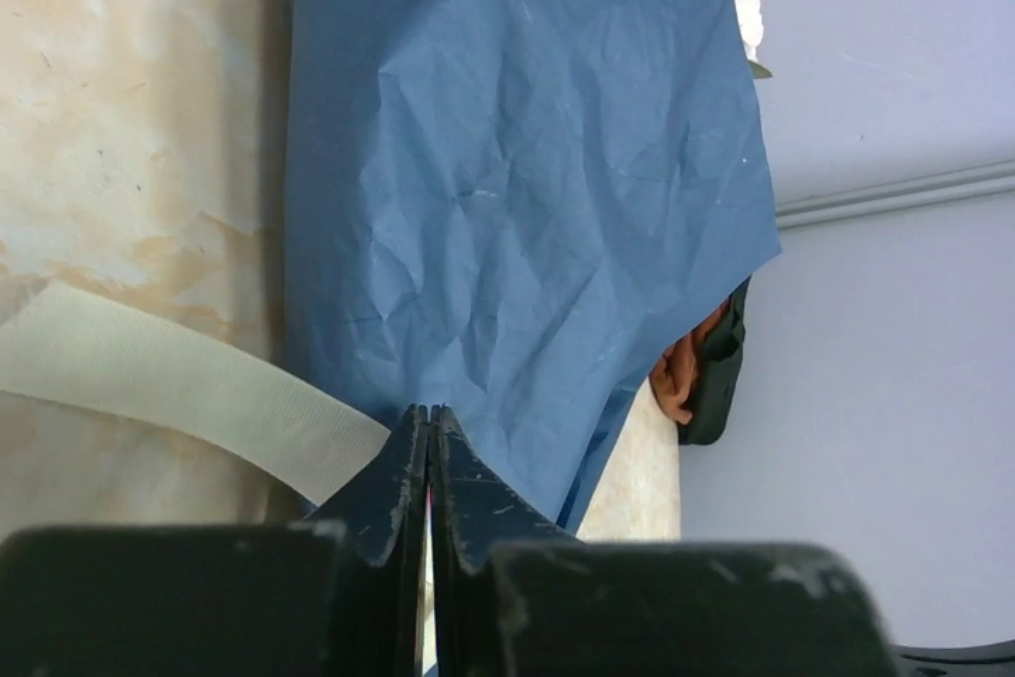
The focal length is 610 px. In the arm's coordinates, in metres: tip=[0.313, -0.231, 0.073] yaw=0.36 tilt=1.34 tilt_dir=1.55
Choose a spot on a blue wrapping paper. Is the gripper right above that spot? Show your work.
Blue wrapping paper: at (530, 196)
Going straight down, the gripper lands at: (255, 431)
Gap right in the image ≈ 0.015 m
Gap up in the image ≈ 0.060 m
Image right, in the arm's axes = (cos(yaw), sin(yaw)) = (cos(0.36), sin(0.36)) = (0.936, 0.352)
Image up, in the arm's axes = (-sin(yaw), cos(yaw)) = (-0.352, 0.936)
Move = gap right × image right + gap up × image up = 0.015 × (0.936, 0.352) + 0.060 × (-0.352, 0.936) = (-0.007, 0.061) m
Target = tip + move = (0.313, -0.231) + (-0.007, 0.061) = (0.306, -0.170) m
Distance to move = √((-0.007)² + 0.061²) = 0.061 m
Lined up (within 0.02 m)? 0.061 ≥ 0.02, so no
